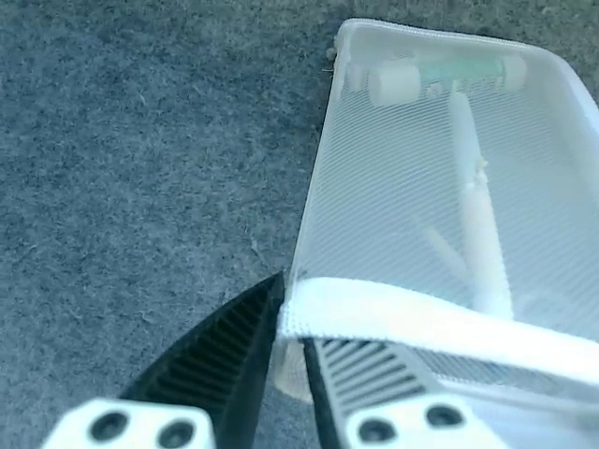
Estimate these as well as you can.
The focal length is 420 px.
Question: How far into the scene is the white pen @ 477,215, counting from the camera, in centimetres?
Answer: roughly 24.0 centimetres

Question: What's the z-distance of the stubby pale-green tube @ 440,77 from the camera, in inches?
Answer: roughly 9.5 inches

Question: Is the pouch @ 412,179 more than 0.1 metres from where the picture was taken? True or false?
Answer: true

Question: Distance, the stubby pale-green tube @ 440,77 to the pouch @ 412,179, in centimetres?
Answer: roughly 6.0 centimetres

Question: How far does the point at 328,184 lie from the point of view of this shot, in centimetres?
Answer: roughly 24.2 centimetres

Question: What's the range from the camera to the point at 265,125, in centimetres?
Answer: roughly 25.7 centimetres

